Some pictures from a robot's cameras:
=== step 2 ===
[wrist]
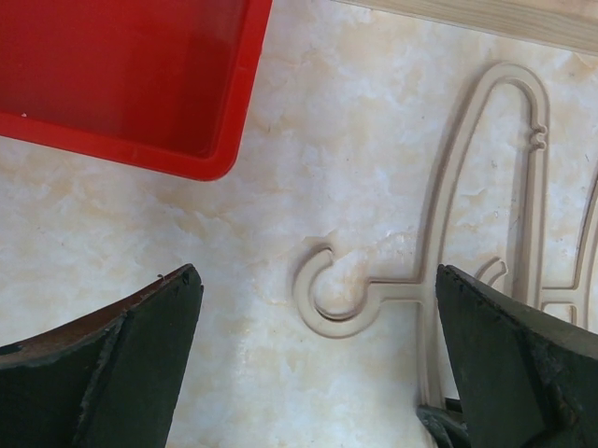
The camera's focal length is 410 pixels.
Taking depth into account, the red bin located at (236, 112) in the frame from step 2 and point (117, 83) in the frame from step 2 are 0.12 m apart.
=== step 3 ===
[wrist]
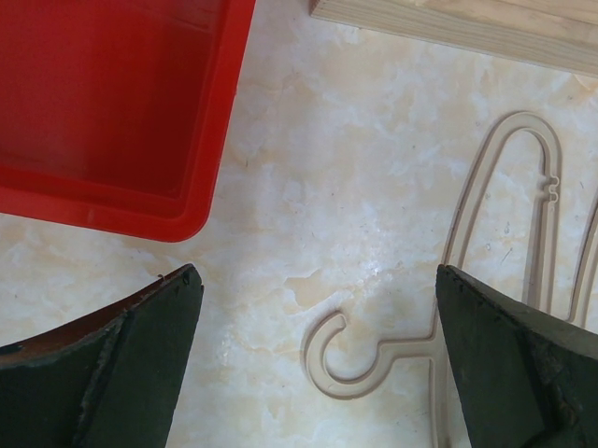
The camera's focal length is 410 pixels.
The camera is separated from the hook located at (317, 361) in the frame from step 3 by 0.33 m.
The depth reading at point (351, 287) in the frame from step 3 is 0.33 m.
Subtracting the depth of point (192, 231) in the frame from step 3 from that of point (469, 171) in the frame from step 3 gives 0.12 m.
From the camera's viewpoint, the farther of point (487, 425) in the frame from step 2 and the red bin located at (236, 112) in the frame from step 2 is the red bin located at (236, 112) in the frame from step 2.
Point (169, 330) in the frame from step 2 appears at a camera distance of 0.12 m.
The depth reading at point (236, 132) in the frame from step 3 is 0.30 m.
